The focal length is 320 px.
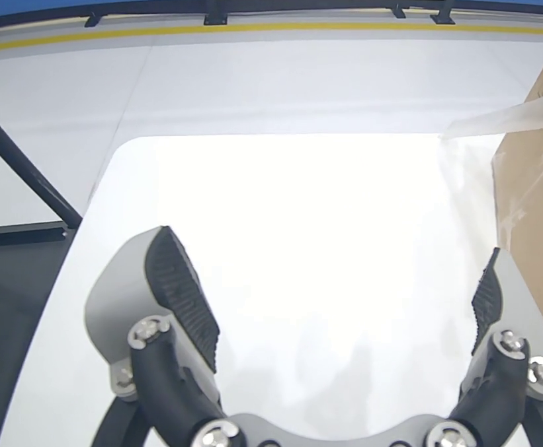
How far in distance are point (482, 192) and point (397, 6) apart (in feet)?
7.142

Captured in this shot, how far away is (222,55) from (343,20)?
2.734 feet

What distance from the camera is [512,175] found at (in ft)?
0.899

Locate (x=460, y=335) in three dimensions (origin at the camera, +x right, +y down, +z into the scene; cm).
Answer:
(15.6, 9.4, 23.5)

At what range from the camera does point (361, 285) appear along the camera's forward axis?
0.275 metres

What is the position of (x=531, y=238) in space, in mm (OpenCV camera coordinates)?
(210, 11, 220)

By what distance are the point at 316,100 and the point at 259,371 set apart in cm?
140.2

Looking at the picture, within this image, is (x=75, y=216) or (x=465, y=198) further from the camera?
(x=75, y=216)

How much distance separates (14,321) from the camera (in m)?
0.534

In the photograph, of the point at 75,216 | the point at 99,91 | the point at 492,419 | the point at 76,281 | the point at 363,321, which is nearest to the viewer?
the point at 492,419

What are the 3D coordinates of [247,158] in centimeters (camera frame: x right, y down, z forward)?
(-2.7, -7.7, 38.6)

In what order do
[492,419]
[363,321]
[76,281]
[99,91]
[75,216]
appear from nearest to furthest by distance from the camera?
[492,419]
[363,321]
[76,281]
[75,216]
[99,91]

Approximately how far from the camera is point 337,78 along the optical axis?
61.18 inches

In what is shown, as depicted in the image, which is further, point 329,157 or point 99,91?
point 99,91

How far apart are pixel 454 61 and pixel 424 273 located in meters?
1.833

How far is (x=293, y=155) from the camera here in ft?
1.251

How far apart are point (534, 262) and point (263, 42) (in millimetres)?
1922

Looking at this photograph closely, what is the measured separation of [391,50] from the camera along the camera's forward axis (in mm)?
1696

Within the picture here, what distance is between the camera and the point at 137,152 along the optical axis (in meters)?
0.408

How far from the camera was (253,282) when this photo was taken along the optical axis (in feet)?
0.954

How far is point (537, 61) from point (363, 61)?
105.3cm

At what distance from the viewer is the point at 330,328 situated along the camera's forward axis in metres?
0.256

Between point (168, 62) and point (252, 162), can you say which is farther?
point (168, 62)
